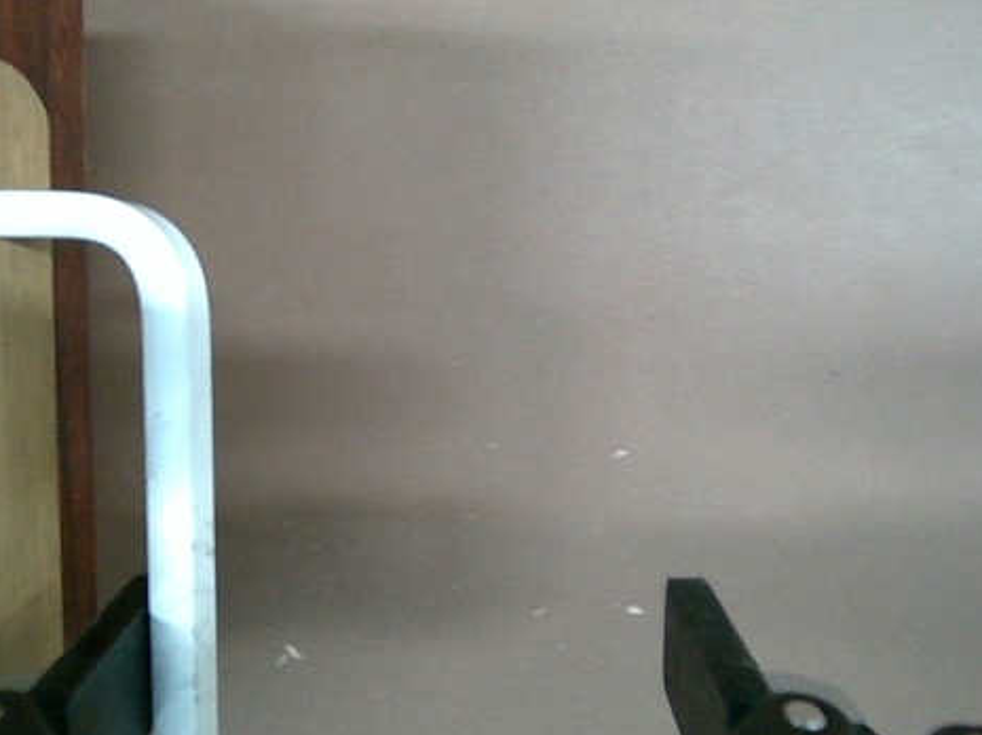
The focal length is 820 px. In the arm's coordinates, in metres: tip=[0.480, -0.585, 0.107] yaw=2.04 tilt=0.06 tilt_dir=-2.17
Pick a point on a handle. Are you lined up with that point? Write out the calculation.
Handle: at (176, 495)
Spot straight below the gripper: (456, 483)
Error right in the picture: about -0.036 m
Error up in the picture: about 0.034 m
Picture right, in the arm's axes = (cos(yaw), sin(yaw)) = (cos(2.04), sin(2.04)) = (-0.452, 0.892)
Picture up, in the arm's axes = (-sin(yaw), cos(yaw)) = (-0.892, -0.452)
Move = error right * picture right + error up * picture up = -0.036 * (-0.452, 0.892) + 0.034 * (-0.892, -0.452) = (-0.014, -0.047) m
New position = tip + move = (0.480, -0.585) + (-0.014, -0.047) = (0.466, -0.632) m
Distance to move = sqrt((-0.014)^2 + (-0.047)^2) = 0.049 m
Lined up (within 0.02 m)? 0.049 >= 0.02, so no
